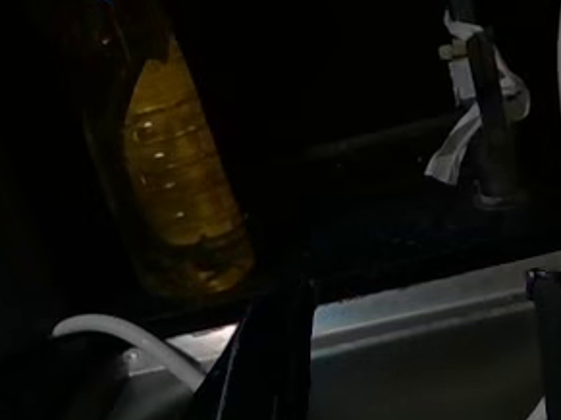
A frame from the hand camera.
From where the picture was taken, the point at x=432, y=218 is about 19 in away.
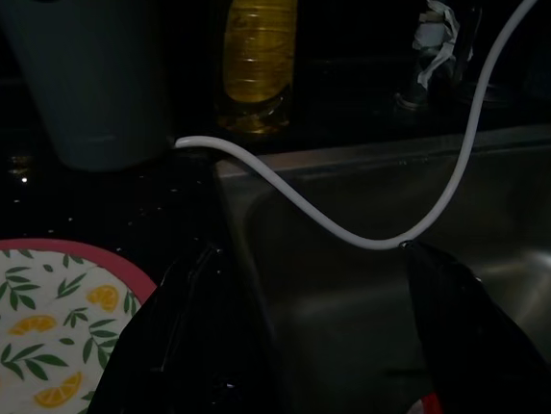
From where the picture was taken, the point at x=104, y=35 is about 11 in away.
